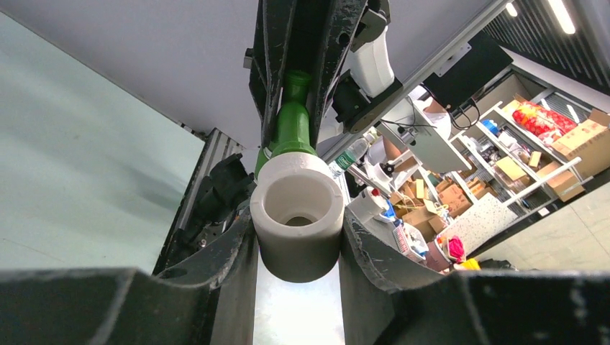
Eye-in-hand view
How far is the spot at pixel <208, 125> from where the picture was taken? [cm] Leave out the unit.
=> 85.9
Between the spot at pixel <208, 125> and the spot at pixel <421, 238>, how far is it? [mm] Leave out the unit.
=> 3516
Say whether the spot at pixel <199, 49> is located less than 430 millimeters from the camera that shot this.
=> No.
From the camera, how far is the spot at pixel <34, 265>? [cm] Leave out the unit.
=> 37.8
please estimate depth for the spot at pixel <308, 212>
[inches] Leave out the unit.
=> 4.9
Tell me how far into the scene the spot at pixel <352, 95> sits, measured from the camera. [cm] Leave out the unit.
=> 55.7
